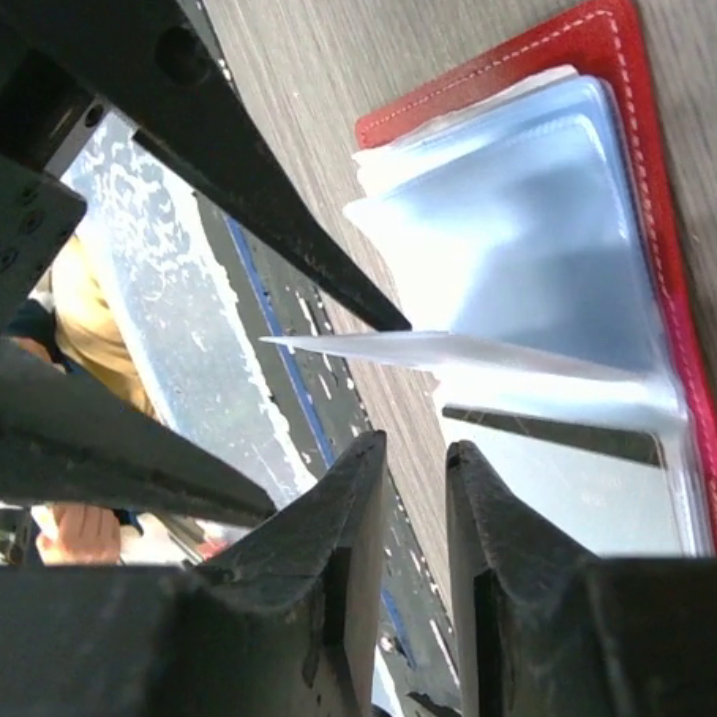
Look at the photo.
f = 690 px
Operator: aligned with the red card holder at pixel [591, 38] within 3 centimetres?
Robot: Nope.
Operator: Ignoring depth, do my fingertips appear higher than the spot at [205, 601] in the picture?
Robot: Yep.
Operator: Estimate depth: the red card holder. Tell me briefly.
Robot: Close to 13.0 centimetres.
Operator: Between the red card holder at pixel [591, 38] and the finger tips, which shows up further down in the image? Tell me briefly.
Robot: The finger tips are further down in the image.
